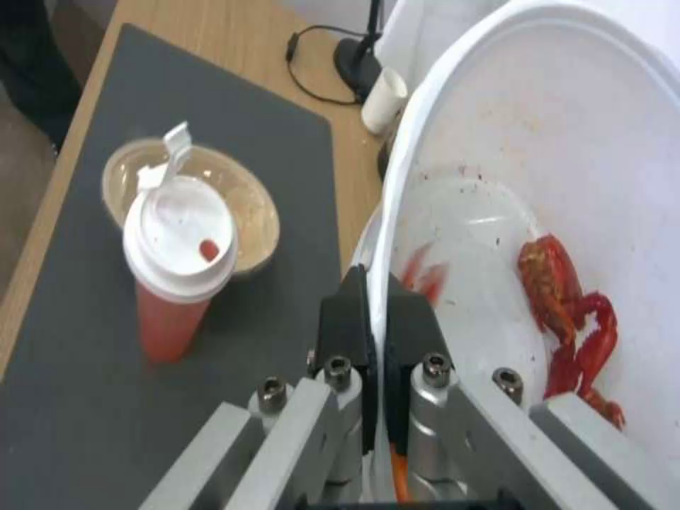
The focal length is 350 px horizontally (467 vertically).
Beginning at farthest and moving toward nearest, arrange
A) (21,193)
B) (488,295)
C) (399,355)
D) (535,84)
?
(21,193), (488,295), (535,84), (399,355)

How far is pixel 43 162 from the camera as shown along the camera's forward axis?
3.882 feet

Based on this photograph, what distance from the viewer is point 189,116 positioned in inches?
22.65

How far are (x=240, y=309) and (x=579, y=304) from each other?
0.409m

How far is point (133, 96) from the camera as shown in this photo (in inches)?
21.05

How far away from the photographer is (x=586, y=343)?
0.657 ft

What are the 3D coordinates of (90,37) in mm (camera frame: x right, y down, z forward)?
(-1081, -713, 1471)

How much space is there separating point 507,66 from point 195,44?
0.638 metres

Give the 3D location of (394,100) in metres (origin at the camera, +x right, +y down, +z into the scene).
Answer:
(0.120, -0.264, 0.770)

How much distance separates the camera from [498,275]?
0.207 meters

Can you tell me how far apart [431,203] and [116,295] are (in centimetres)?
40.2

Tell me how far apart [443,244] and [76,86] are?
52.74 inches

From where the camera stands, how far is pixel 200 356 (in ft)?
1.453

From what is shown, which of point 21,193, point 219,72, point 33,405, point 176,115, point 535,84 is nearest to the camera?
point 535,84

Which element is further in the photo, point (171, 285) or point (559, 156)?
point (171, 285)

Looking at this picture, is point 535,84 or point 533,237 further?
point 533,237

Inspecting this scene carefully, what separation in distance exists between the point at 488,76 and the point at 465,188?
1.89 inches

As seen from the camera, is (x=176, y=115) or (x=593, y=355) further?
(x=176, y=115)

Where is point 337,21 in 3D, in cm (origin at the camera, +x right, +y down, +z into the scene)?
(-1.1, -64.3, 124.2)

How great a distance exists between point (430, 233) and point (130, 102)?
532 millimetres

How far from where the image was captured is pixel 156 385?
0.407m

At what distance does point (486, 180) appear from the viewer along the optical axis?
204 mm

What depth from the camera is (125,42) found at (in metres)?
0.565
